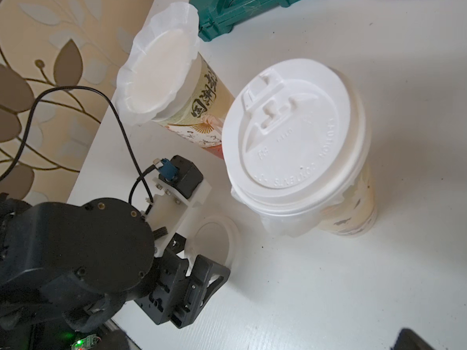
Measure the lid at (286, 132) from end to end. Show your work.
Real size ≈ 8.3 cm
Edges: (285, 214), (287, 61)
Apparent size = √((287 − 285)² + (214 − 61)²) = 153 px
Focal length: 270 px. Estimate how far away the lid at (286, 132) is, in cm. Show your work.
Depth = focal length × real size / apparent size = 270 × 8.3 / 153 = 14.6 cm
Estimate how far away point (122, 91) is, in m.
0.275
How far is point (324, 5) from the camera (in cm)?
40.2
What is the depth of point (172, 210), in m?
0.282
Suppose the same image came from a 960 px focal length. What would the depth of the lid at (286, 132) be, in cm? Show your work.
Depth = focal length × real size / apparent size = 960 × 8.3 / 153 = 52.1 cm
